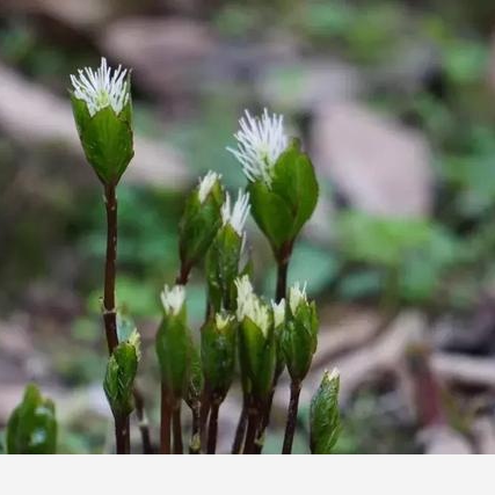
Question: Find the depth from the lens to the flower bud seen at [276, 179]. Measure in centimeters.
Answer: About 48.7 centimetres

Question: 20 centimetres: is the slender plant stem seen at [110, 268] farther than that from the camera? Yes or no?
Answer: Yes

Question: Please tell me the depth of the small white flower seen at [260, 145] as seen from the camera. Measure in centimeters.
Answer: About 48.6 centimetres

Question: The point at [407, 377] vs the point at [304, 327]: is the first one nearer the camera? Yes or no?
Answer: No

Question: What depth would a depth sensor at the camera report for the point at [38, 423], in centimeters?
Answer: About 49.4 centimetres

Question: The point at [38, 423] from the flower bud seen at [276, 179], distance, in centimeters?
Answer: About 10.3 centimetres

